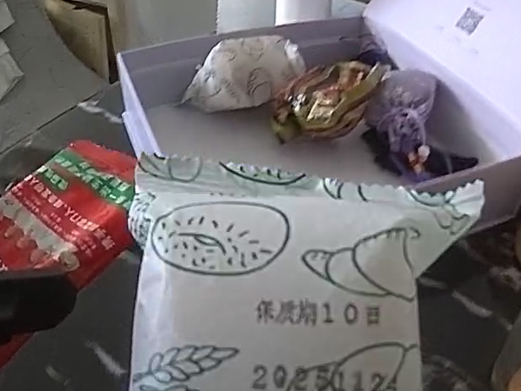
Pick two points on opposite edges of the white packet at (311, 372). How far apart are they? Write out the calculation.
Physical size ≈ 5.1 cm
Endpoints: (133, 358), (421, 382)
Apparent size = √((421 - 133)² + (382 - 358)²) = 289 px
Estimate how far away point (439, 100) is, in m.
0.372
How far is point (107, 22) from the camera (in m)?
0.966
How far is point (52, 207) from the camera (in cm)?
15.7
